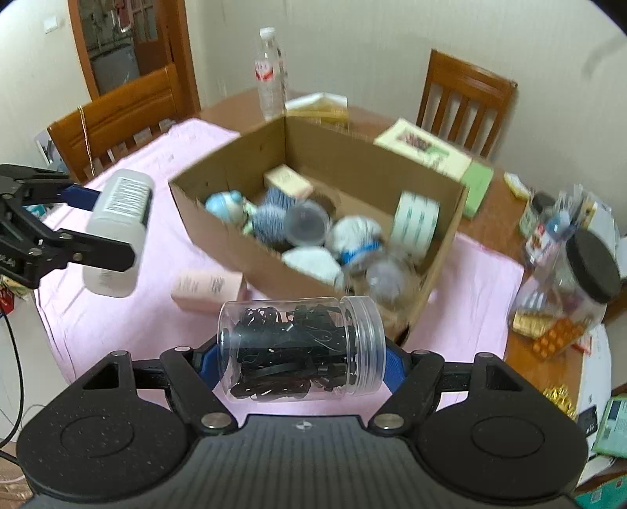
From the lens, the open cardboard box at (372, 160) is about 0.370 m away.
Depth comparison of the spot at (346, 112) and the spot at (488, 309): the farther is the spot at (346, 112).
The photo places the pink carton at (208, 288) at a depth of 0.311 m.
The scene depth at the spot at (269, 281) is 0.289 m.
The Euclidean distance from the pink carton at (208, 288) to the open cardboard box at (372, 160) measures 0.268 m.
In this image, the depth of the spot at (500, 350) is roughly 0.292 m.
Judging by eye, the spot at (548, 224) is 0.314 m from the camera.
The distance between the lens and the pink cloth at (140, 333) is 0.305 m.
